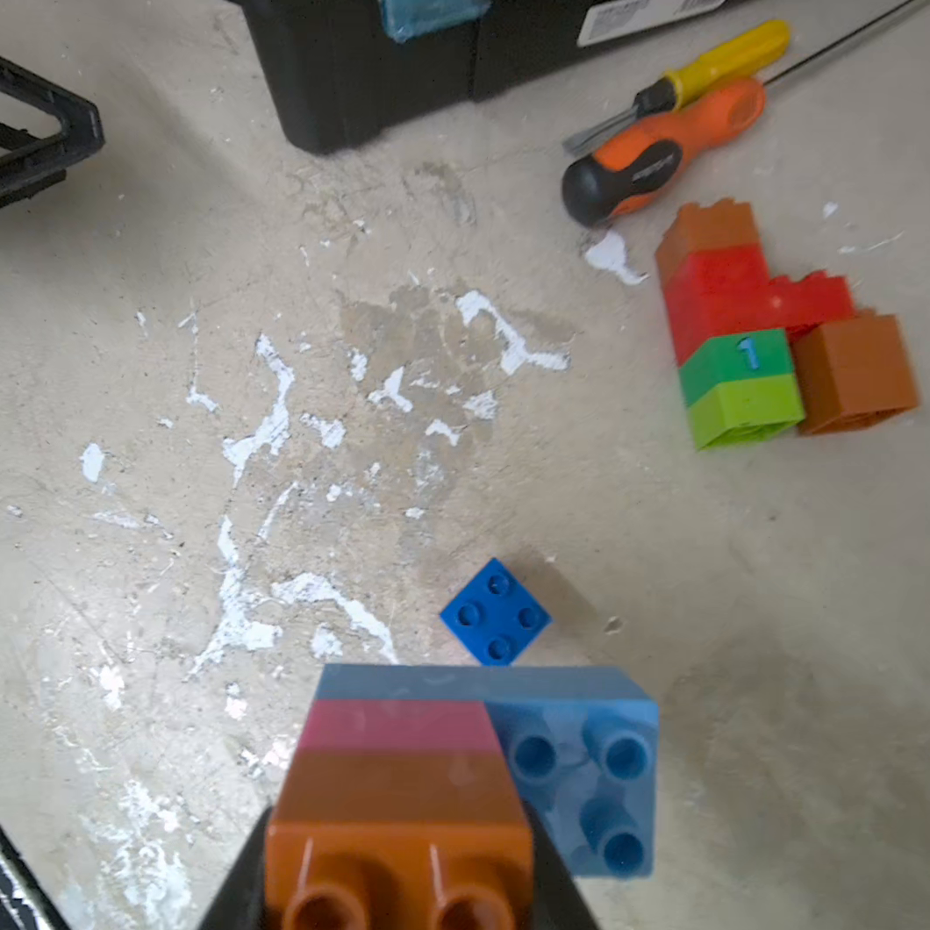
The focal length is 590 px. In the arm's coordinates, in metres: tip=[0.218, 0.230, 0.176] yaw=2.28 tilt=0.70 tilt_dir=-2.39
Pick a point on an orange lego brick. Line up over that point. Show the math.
Orange lego brick: at (397, 877)
Where the gripper would land: (391, 838)
Error right in the image: about 0.002 m
Error up in the image: about 0.004 m
Image right, in the arm's axes = (cos(yaw), sin(yaw)) = (cos(2.28), sin(2.28)) = (-0.651, 0.759)
Image up, in the arm's axes = (-sin(yaw), cos(yaw)) = (-0.759, -0.651)
Move = error right * image right + error up * image up = 0.002 * (-0.651, 0.759) + 0.004 * (-0.759, -0.651) = (-0.004, -0.001) m
Target = tip + move = (0.218, 0.230) + (-0.004, -0.001) = (0.214, 0.229) m
Distance to move = sqrt((-0.004)^2 + (-0.001)^2) = 0.004 m
Lined up before moving (within 0.02 m)? 0.004 < 0.02, so yes
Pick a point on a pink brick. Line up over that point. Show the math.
Pink brick: at (397, 728)
Where the gripper would land: (391, 838)
Error right in the image: about 0.002 m
Error up in the image: about 0.016 m
Image right, in the arm's axes = (cos(yaw), sin(yaw)) = (cos(2.28), sin(2.28)) = (-0.651, 0.759)
Image up, in the arm's axes = (-sin(yaw), cos(yaw)) = (-0.759, -0.651)
Move = error right * image right + error up * image up = 0.002 * (-0.651, 0.759) + 0.016 * (-0.759, -0.651) = (-0.013, -0.009) m
Target = tip + move = (0.218, 0.230) + (-0.013, -0.009) = (0.205, 0.221) m
Distance to move = sqrt((-0.013)^2 + (-0.009)^2) = 0.016 m
Lined up before moving (within 0.02 m)? 0.016 < 0.02, so yes
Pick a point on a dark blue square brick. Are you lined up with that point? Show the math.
Dark blue square brick: at (497, 613)
Where the gripper would land: (391, 838)
Error right in the image: about 0.037 m
Error up in the image: about 0.041 m
Image right, in the arm's axes = (cos(yaw), sin(yaw)) = (cos(2.28), sin(2.28)) = (-0.651, 0.759)
Image up, in the arm's axes = (-sin(yaw), cos(yaw)) = (-0.759, -0.651)
Move = error right * image right + error up * image up = 0.037 * (-0.651, 0.759) + 0.041 * (-0.759, -0.651) = (-0.055, 0.001) m
Target = tip + move = (0.218, 0.230) + (-0.055, 0.001) = (0.163, 0.231) m
Distance to move = sqrt((-0.055)^2 + 0.001^2) = 0.055 m
Lined up (within 0.02 m)? 0.055 >= 0.02, so no
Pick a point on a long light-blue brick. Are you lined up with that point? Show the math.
Long light-blue brick: at (578, 769)
Where the gripper would land: (391, 838)
Error right in the image: about 0.034 m
Error up in the image: about 0.008 m
Image right, in the arm's axes = (cos(yaw), sin(yaw)) = (cos(2.28), sin(2.28)) = (-0.651, 0.759)
Image up, in the arm's axes = (-sin(yaw), cos(yaw)) = (-0.759, -0.651)
Move = error right * image right + error up * image up = 0.034 * (-0.651, 0.759) + 0.008 * (-0.759, -0.651) = (-0.028, 0.021) m
Target = tip + move = (0.218, 0.230) + (-0.028, 0.021) = (0.190, 0.251) m
Distance to move = sqrt((-0.028)^2 + 0.021^2) = 0.035 m
Lined up (within 0.02 m)? 0.035 >= 0.02, so no
